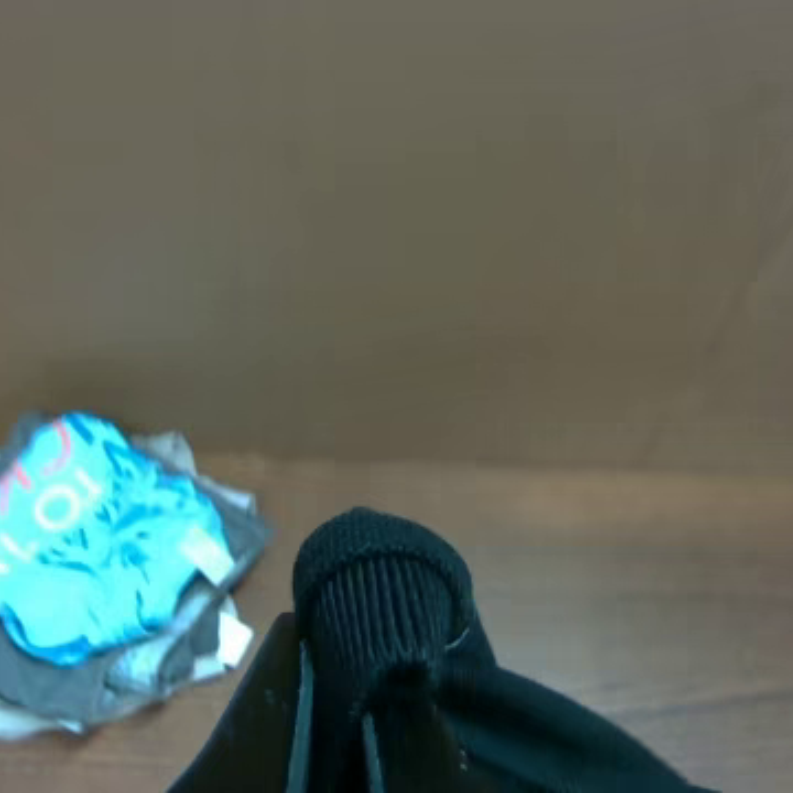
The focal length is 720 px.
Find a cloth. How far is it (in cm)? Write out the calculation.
Pixel: (67, 529)
Opposite edges: (6, 626), (153, 463)
Apparent span = √((153 − 6)² + (626 − 463)²) = 219 px
Physical span ≈ 17.6 cm
Depth = focal length × physical span ÷ apparent span = 720 × 17.6 ÷ 219 = 57.9 cm
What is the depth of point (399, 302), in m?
0.643
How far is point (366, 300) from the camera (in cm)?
64.1
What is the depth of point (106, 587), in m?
0.584
